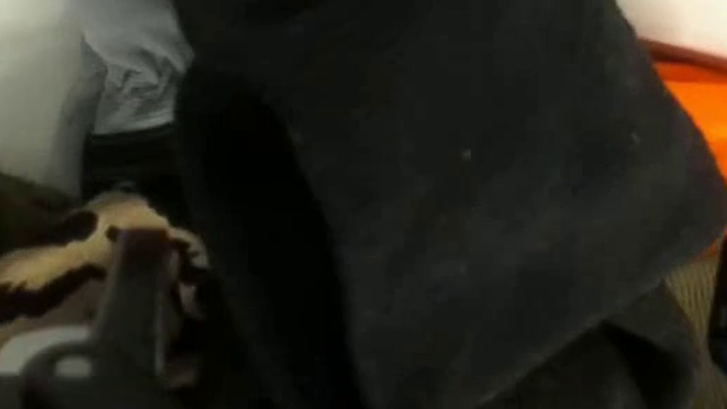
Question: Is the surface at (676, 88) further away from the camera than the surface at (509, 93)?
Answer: yep

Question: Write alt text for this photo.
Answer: Dark fabric fills most of a blurry close-up, with patterned and orange items at the sides.

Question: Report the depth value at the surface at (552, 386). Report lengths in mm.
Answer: 196 mm

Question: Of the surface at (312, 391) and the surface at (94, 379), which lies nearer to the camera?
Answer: the surface at (94, 379)

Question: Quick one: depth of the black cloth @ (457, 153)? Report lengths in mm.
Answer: 149 mm

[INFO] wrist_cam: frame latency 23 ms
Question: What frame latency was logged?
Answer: The logged frame latency was 23 ms.

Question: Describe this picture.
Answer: A blurry close-up shows a large dark cloth in front of other fabrics, including a tan and dark patterned one on the left and something bright orange on the right.

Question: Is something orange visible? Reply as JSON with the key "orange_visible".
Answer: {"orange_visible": true}

